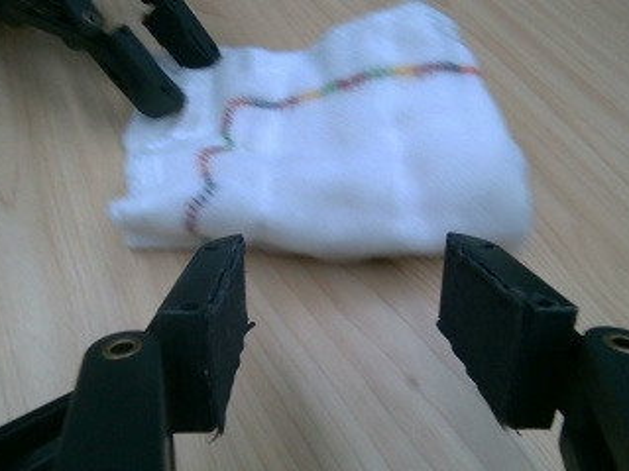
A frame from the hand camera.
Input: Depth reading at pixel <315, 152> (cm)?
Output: 16.6
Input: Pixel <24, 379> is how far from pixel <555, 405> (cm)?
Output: 15.2
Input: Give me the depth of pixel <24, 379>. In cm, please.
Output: 13.8
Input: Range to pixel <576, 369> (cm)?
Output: 6.9
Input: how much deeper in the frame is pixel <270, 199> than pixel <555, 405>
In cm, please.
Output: 8.4
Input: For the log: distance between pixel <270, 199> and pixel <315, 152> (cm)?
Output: 2.6
